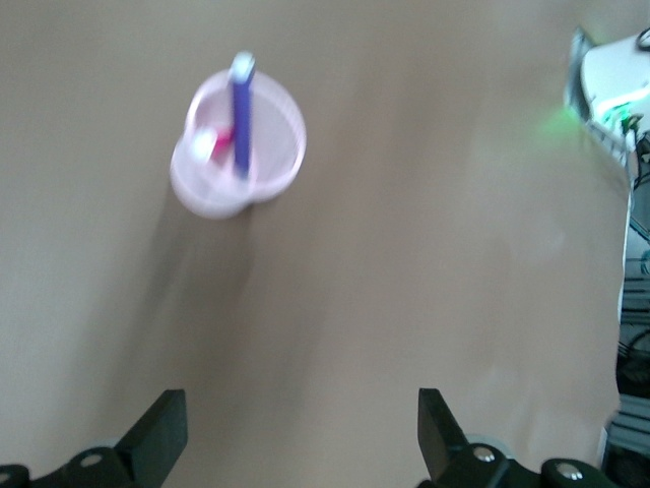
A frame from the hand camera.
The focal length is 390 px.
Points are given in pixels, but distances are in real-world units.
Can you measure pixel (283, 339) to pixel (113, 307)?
about 156 mm
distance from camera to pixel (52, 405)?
about 296 mm
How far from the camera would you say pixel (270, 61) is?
about 406 mm
